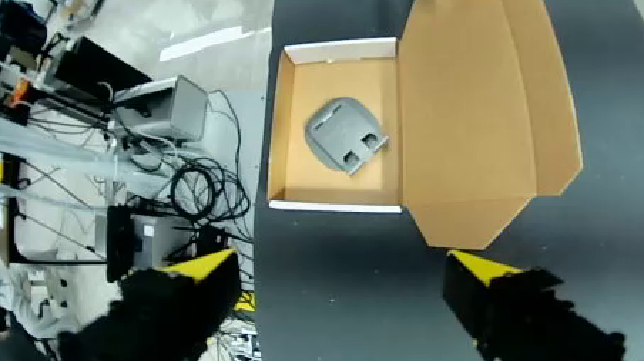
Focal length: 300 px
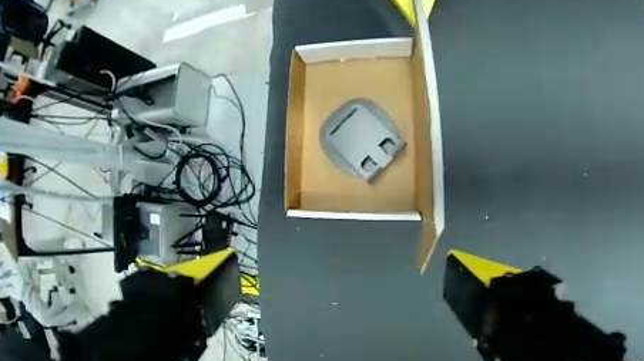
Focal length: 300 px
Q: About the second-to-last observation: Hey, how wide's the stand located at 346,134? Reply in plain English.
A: The stand located at 346,134: about 3.3 in.
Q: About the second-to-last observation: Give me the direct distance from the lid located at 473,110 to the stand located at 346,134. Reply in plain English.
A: Straight line: 6.0 in.
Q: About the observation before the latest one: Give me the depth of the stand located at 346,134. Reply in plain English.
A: Its depth is about 13.5 in.
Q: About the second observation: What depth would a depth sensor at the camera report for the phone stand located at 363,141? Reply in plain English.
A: Its depth is about 13.1 in.
